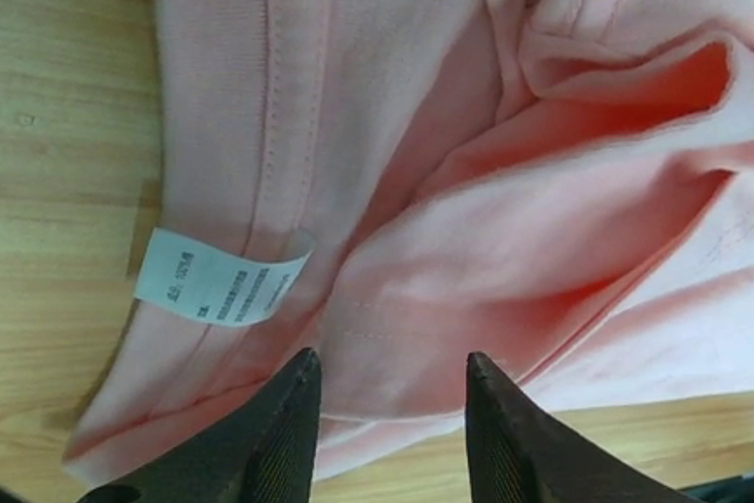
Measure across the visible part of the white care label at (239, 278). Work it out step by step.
Real size ≈ 3.2 cm
Edge pixels: (139, 276), (294, 280)
Size in the image = √((294 - 139)² + (280 - 276)²) = 155 px
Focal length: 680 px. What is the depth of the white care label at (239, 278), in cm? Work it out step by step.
Depth = focal length · real size / size in the image = 680 · 3.2 / 155 = 14.0 cm
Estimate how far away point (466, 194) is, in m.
0.137
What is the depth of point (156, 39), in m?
0.109
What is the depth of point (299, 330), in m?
0.179
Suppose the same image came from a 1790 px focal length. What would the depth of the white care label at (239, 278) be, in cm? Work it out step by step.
Depth = focal length · real size / size in the image = 1790 · 3.2 / 155 = 37.0 cm
